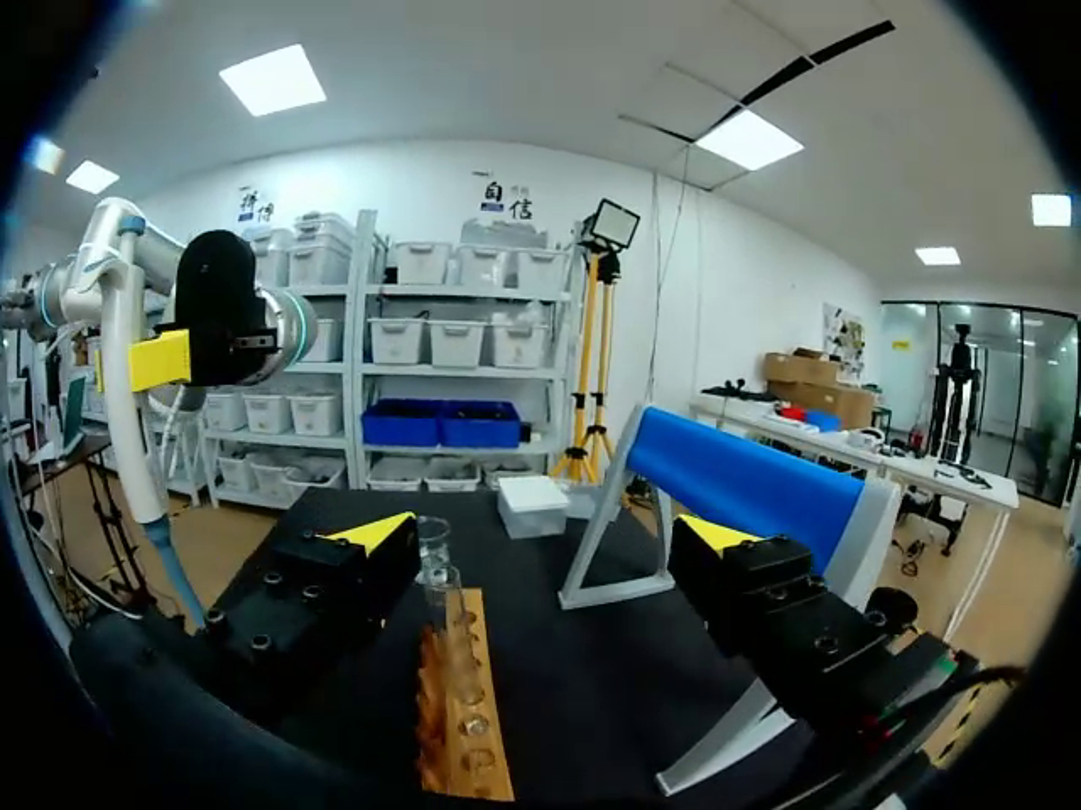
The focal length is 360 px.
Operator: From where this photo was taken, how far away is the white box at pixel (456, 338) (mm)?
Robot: 1703
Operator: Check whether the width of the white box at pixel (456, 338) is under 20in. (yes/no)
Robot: Yes
